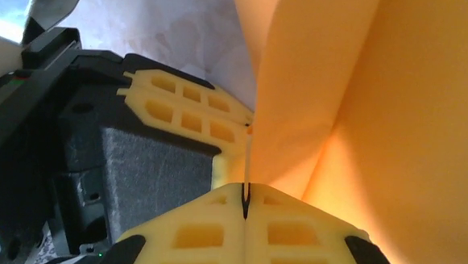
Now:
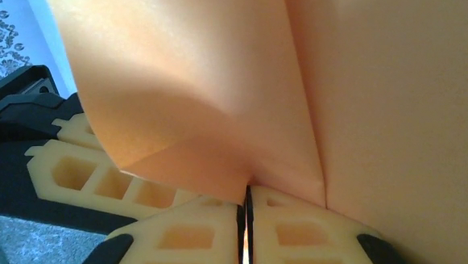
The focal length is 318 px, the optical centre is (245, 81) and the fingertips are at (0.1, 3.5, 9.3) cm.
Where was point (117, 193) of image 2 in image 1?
[196, 128]
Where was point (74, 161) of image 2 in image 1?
[157, 101]
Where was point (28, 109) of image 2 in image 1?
[99, 61]
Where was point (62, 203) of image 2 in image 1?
[162, 129]
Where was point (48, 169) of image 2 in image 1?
[142, 106]
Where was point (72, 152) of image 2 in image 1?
[153, 95]
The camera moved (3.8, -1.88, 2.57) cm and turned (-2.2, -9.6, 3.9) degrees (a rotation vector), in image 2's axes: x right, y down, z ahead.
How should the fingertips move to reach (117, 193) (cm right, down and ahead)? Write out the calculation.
Same point in image 1: (196, 128)
Lens distortion: small
Without the rotation = (196, 128) rotated by (2.2, 9.6, -3.9) degrees = (253, 117)
Disparity in x = 253 − 117 = 136 px
Pixels from centre = 253 − 245 = 8 px
Depth = (focal length × move right − pixels from centre × move ahead) / disparity = (318 × 3.8 − 8 × 2.57) / 136 = (1208.4 − 20.56) / 136 = 1187.84 / 136 = 8.7 cm
Right of the camera = (x − centre x) × depth / focal length = (117 − 245) × 8.7 / 318 = -3.5 cm
Down from the camera = (y − centre y) × depth / focal length = (193 − 81) × 8.7 / 318 = 3.1 cm
Offset = (right, down, depth) − fingertips = (-3.5, 3.1, 8.7) − (0.1, 3.5, 9.3) = (-3.6, -0.4, -0.6) cm
If I closed now, would that point be between the fingertips? maybe
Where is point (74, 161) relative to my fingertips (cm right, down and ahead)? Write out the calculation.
Same point in image 1: (157, 101)
Lens distortion: small
Without the rotation = (157, 101) rotated by (2.2, 9.6, -3.9) degrees = (213, 92)
Disparity in x = 213 − 74 = 139 px
Pixels from centre = 213 − 245 = -32 px
Depth = (focal length × move right − pixels from centre × move ahead) / disparity = (318 × 3.8 − (-32) × 2.57) / 139 = (1208.4 − (-82.24)) / 139 = 1290.64 / 139 = 9.3 cm
Right of the camera = (x − centre x) × depth / focal length = (74 − 245) × 9.3 / 318 = -5.0 cm
Down from the camera = (y − centre y) × depth / focal length = (161 − 81) × 9.3 / 318 = 2.3 cm
Offset = (right, down, depth) − fingertips = (-5.0, 2.3, 9.3) − (0.1, 3.5, 9.3) = (-5.1, -1.2, 0.0) cm
If I closed now, would that point be between the fingertips? no
